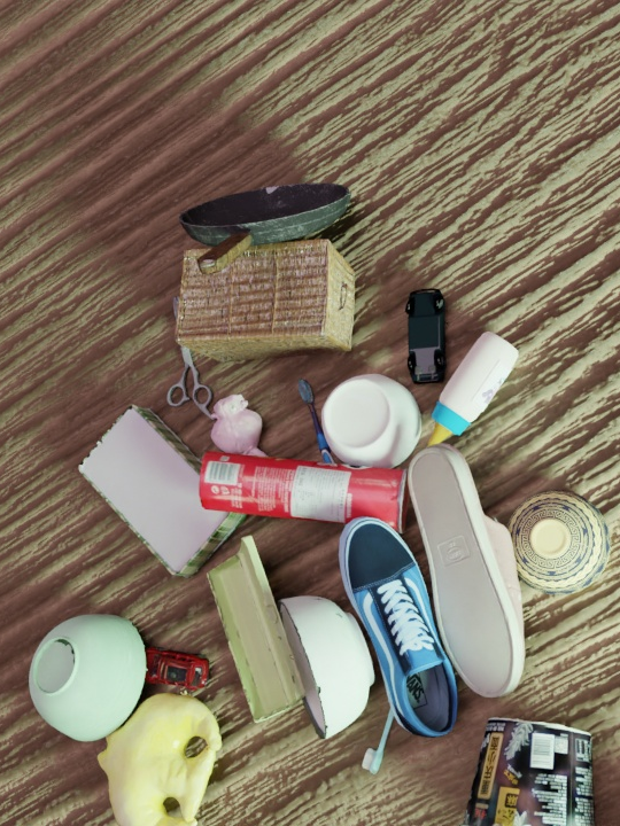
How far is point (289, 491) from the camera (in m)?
1.149
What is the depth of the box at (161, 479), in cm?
128.3
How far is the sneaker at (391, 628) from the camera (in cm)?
110.1
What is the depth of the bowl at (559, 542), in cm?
111.5
